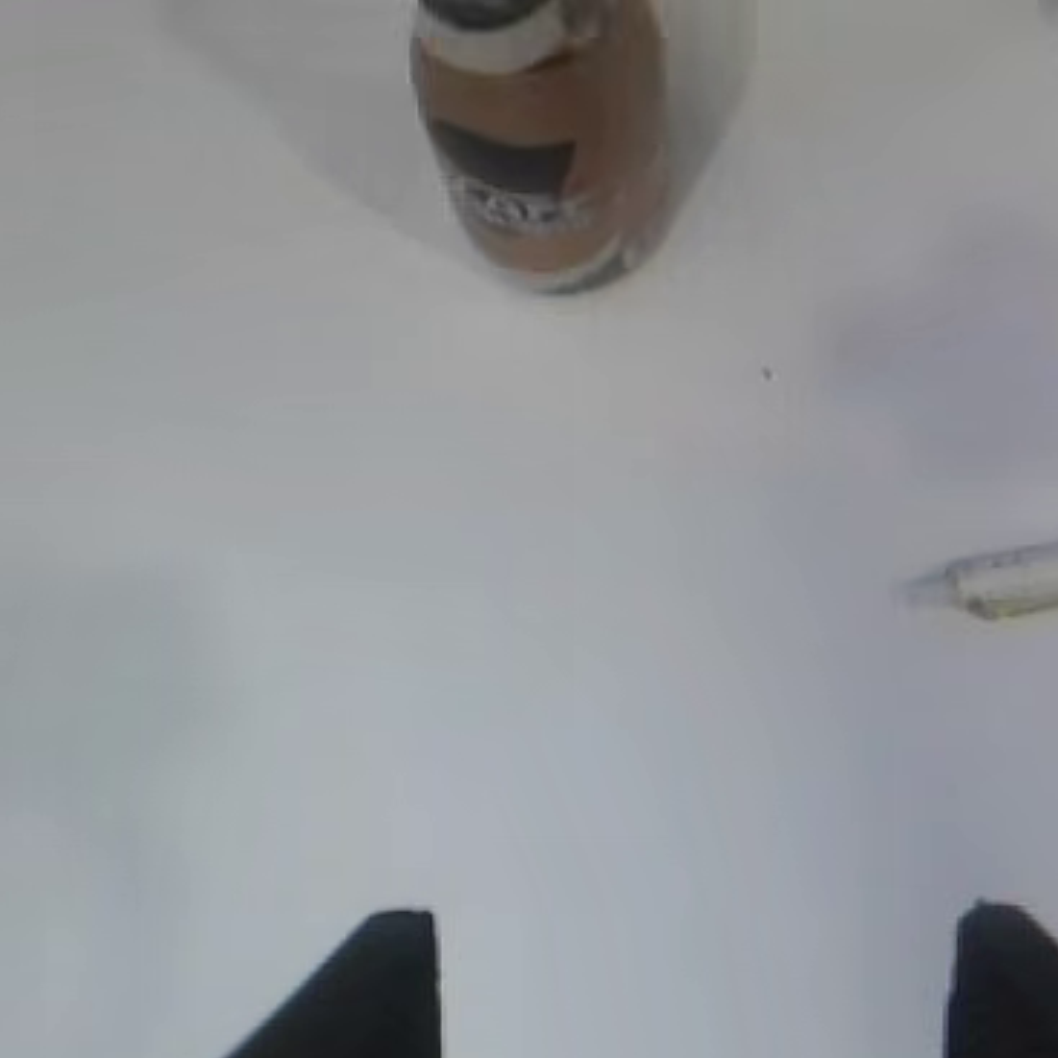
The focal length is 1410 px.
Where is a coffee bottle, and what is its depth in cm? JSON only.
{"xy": [537, 85], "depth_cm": 28.8}
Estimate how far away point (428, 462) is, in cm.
38.5
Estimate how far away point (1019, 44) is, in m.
0.397
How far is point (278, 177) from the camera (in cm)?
39.5
